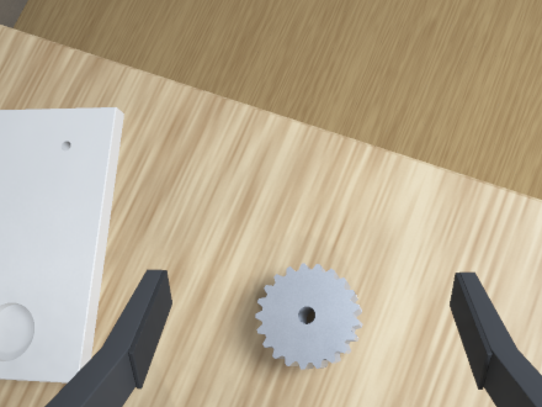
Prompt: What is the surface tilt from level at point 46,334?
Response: 0 deg

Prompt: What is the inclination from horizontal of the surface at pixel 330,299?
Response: 0 deg

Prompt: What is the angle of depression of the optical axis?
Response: 69 deg

